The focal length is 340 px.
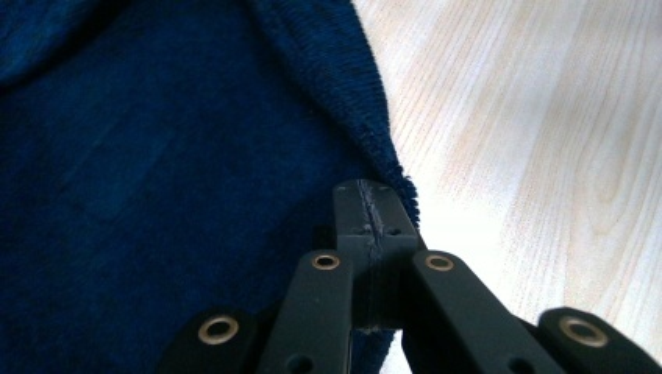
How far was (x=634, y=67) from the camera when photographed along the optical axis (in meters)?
0.156

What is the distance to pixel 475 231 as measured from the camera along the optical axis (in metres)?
0.125

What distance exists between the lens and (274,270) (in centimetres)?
11.3

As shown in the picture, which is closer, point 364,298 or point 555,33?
point 364,298

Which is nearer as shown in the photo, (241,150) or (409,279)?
(409,279)

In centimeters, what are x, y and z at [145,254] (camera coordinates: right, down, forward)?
(-5.9, 2.2, 10.8)

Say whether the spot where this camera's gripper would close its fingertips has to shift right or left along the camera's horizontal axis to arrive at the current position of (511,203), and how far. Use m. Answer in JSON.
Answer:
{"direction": "right", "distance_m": 0.060}

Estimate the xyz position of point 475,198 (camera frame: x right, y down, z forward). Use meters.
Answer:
(0.054, 0.004, 0.128)

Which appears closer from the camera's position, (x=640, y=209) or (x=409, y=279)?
(x=409, y=279)

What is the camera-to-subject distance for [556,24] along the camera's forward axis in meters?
0.155

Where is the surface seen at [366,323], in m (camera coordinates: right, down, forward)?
(0.008, 0.032, 0.080)

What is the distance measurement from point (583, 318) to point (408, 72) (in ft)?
0.345

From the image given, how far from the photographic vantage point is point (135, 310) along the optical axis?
3.94 inches

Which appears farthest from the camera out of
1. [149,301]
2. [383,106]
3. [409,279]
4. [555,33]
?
[555,33]

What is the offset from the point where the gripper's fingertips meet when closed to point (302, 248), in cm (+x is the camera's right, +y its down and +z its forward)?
(-1.9, 1.3, 0.2)

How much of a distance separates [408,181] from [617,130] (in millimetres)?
104

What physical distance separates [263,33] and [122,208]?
0.273 feet

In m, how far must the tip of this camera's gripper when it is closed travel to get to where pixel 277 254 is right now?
0.032

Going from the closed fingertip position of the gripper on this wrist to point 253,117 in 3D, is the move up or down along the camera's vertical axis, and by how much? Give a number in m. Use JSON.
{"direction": "up", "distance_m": 0.034}

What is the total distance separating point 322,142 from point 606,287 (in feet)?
0.399

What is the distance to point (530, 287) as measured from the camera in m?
0.123

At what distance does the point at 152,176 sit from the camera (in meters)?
0.117

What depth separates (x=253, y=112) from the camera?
13.1cm

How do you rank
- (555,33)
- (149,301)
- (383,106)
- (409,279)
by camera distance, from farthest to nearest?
(555,33), (383,106), (149,301), (409,279)

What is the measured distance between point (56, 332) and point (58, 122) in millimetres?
67

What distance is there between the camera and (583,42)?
15.5cm

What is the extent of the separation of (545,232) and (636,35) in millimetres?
114
